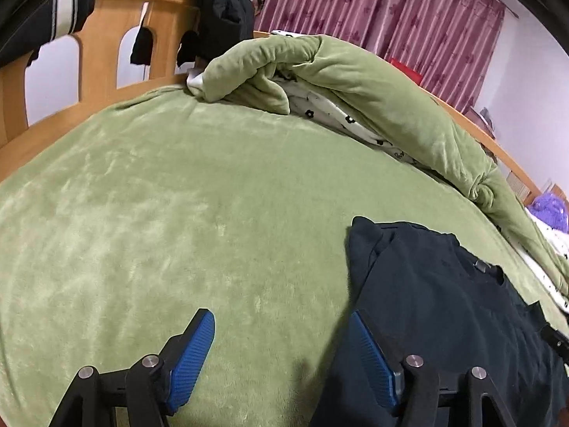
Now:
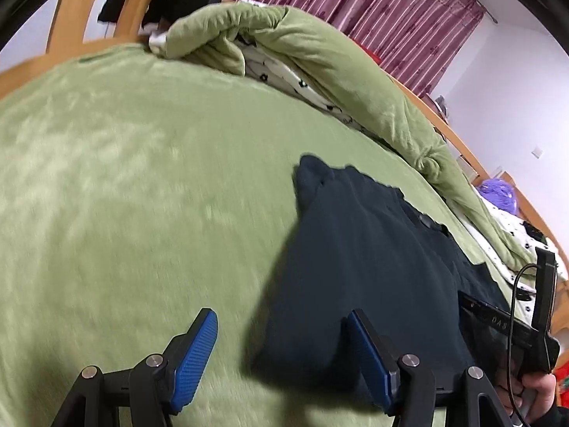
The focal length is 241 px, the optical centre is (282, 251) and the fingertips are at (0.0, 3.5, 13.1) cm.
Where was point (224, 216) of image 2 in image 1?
[273, 306]
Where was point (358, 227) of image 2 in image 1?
[409, 309]
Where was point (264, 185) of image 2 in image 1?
[315, 260]
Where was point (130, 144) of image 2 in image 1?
[173, 220]
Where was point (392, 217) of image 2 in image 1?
[444, 279]
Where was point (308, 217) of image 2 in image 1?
[359, 299]
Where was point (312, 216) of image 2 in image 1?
[363, 297]
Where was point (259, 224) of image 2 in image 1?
[309, 312]
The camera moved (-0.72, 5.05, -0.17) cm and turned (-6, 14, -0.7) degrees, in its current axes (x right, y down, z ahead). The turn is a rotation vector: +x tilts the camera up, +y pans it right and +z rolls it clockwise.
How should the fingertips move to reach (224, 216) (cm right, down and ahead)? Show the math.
Match in image 1: (273, 306)
Lens distortion: small
Corrected for the turn = (273, 306) rotated by (6, -14, 0.7) degrees = (212, 281)
Parallax in y = 281 − 216 = 65 px
Pixels from centre = 281 − 251 = 30 px
Depth = (focal length × move down − pixels from centre × move ahead) ÷ parallax = (241 × 5.05 − 30 × (-0.17)) ÷ 65 = (1217.05 − (-5.1)) ÷ 65 = 1222.15 ÷ 65 = 18.8 cm
Right of the camera = (x − centre x) × depth ÷ focal length = (224 − 282) × 18.8 ÷ 241 = -4.5 cm
Down from the camera = (y − centre y) × depth ÷ focal length = (216 − 251) × 18.8 ÷ 241 = -2.7 cm
Offset = (right, down, depth) − fingertips = (-4.5, -2.7, 18.8) − (0.0, 3.5, 13.1) = (-4.5, -6.2, 5.7) cm
Between the fingers? no
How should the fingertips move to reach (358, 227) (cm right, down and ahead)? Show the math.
Match in image 1: (409, 309)
Lens distortion: too large to triangulate
Estimated depth ≈ 20.7 cm
Right of the camera ≈ 6.8 cm
Down from the camera ≈ -2.2 cm
Offset = (right, down, depth) − fingertips = (6.8, -2.2, 20.7) − (0.0, 3.5, 13.1) = (6.8, -5.7, 7.6) cm
Between the fingers? no
